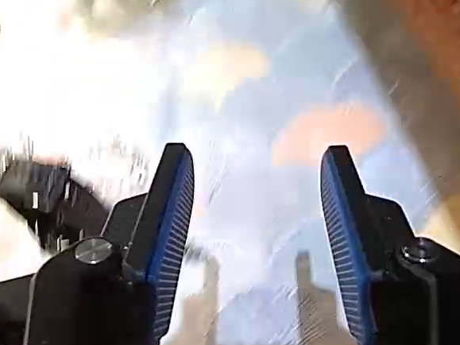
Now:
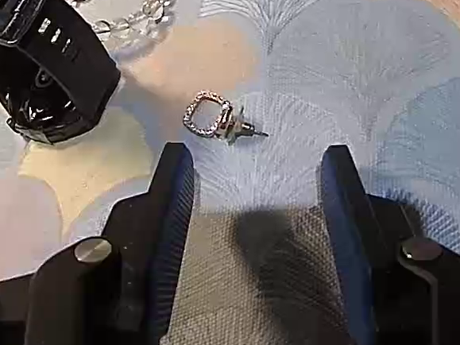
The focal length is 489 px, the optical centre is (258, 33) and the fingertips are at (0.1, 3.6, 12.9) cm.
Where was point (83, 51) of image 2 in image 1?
[90, 207]
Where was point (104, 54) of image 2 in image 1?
[101, 206]
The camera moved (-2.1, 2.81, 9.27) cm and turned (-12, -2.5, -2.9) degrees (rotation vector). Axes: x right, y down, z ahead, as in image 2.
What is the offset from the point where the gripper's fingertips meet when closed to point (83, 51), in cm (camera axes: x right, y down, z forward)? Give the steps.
Match in image 1: (90, 207)
Lens distortion: too large to triangulate
Depth ≈ 15.3 cm
Right of the camera ≈ -5.7 cm
Down from the camera ≈ 0.6 cm
From the fingertips = (right, down, depth) - fingertips = (-5.7, 0.6, 15.3) - (0.1, 3.6, 12.9) = (-5.8, -3.0, 2.4) cm
Between the fingers? no
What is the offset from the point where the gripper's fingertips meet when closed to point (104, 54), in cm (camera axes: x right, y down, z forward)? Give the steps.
Match in image 1: (101, 206)
Lens distortion: too large to triangulate
Depth ≈ 16.4 cm
Right of the camera = (x - centre x) × depth / focal length = (104 - 258) × 16.4 / 489 = -5.2 cm
Down from the camera = (y - centre y) × depth / focal length = (54 - 33) × 16.4 / 489 = 0.7 cm
From the fingertips = (right, down, depth) - fingertips = (-5.2, 0.7, 16.4) - (0.1, 3.6, 12.9) = (-5.3, -2.9, 3.5) cm
Between the fingers? no
